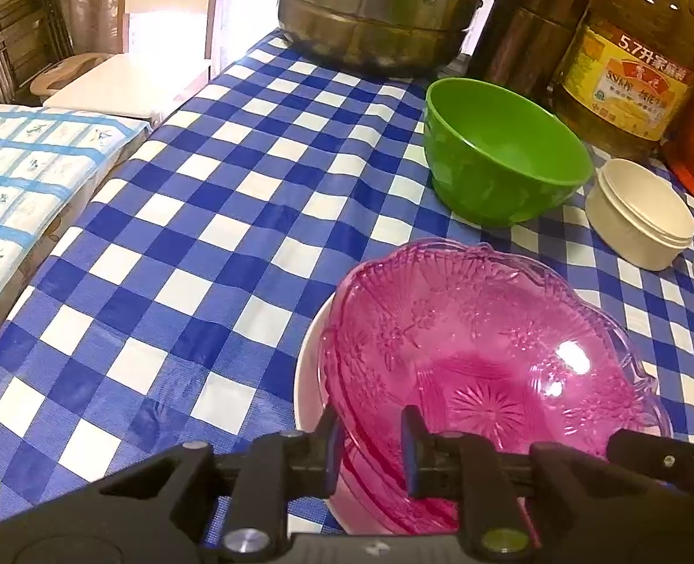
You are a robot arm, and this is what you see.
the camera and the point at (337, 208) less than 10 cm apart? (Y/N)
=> N
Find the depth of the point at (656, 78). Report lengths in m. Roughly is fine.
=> Approx. 0.39 m
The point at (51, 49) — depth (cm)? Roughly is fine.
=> Approx. 152 cm
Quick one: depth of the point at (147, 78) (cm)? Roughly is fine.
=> Approx. 112 cm
